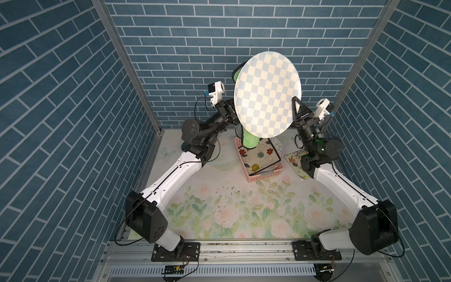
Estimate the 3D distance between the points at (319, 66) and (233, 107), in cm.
67.7
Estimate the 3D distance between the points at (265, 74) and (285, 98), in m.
0.111
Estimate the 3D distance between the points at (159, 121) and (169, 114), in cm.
10.1
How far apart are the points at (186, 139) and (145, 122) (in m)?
0.764
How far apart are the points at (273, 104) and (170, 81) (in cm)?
69.9
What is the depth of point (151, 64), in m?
0.918
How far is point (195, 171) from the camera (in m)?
0.543
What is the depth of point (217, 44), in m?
0.833
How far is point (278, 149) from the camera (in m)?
0.999
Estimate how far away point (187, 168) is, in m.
0.506
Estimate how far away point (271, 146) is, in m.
1.012
